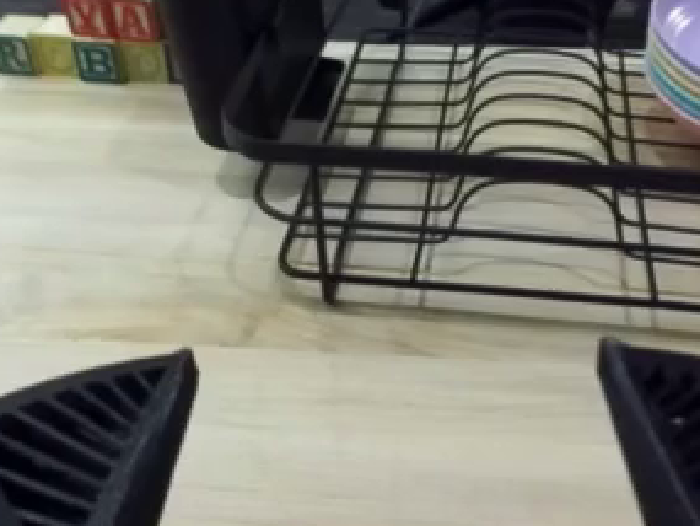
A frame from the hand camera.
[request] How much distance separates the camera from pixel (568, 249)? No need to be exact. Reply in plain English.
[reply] Along the camera's viewing axis, pixel (568, 249) is 46 centimeters out.
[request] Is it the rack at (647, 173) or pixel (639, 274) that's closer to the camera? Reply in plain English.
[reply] Measured from the camera, the closer of the rack at (647, 173) and pixel (639, 274) is the rack at (647, 173).
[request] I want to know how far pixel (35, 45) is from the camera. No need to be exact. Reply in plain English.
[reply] From the viewpoint of this photo, pixel (35, 45) is 61 centimeters away.
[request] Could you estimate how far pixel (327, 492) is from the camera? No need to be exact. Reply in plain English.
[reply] In camera coordinates, pixel (327, 492) has a depth of 35 centimeters.
